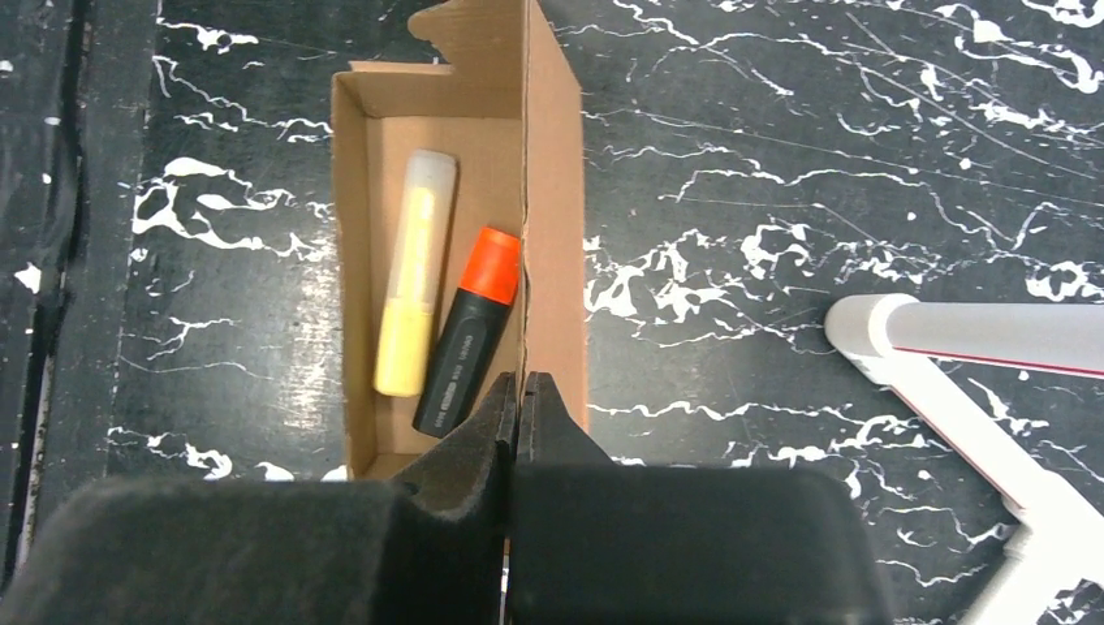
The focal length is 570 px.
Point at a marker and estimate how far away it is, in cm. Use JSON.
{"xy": [465, 345], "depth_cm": 26.5}
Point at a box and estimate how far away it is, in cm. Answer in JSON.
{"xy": [484, 107], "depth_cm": 26.6}
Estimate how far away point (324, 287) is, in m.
0.281
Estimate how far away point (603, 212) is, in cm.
30.1
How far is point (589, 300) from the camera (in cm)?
30.2
